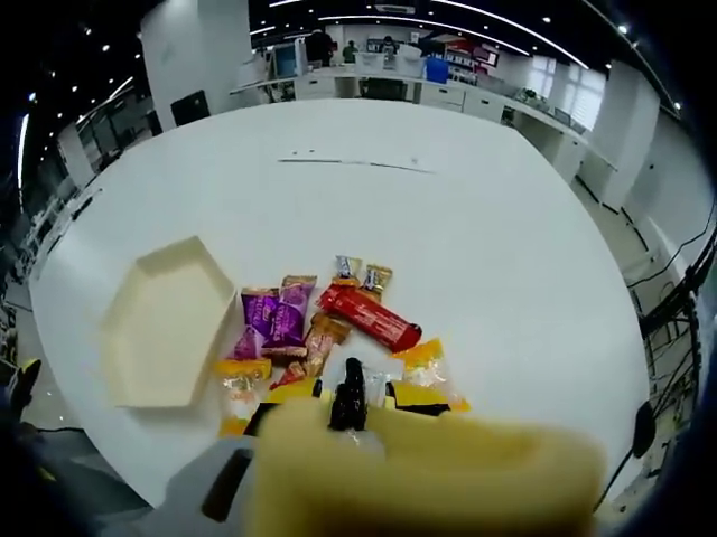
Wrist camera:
Prompt: depth of the packets near x=336, y=330
A rough figure will do.
Response: 20 cm.

Prompt: the camera and the tray near x=166, y=332 less than 44 cm apart?
Response: Yes.

Prompt: Guess how far the spot at pixel x=346, y=346 is from the lens. A rough figure will do.
Response: 20 cm.

